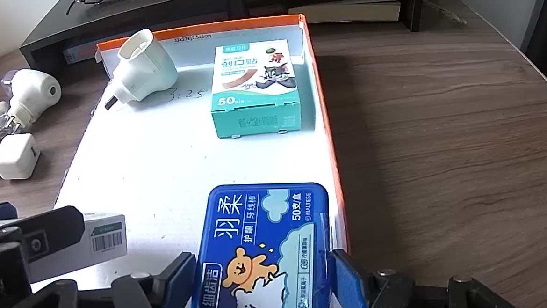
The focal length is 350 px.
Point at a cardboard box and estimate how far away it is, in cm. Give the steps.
Position in the image: (254, 88)
Endpoints: (212, 93), (296, 83)
Apparent size = √((296 - 212)² + (93 - 83)²) = 85 px
Real size ≈ 6.8 cm
Depth = focal length × real size / apparent size = 350 × 6.8 / 85 = 28.0 cm
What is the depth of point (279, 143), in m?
0.272
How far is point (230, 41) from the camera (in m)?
0.333
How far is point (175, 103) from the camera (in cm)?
32.1
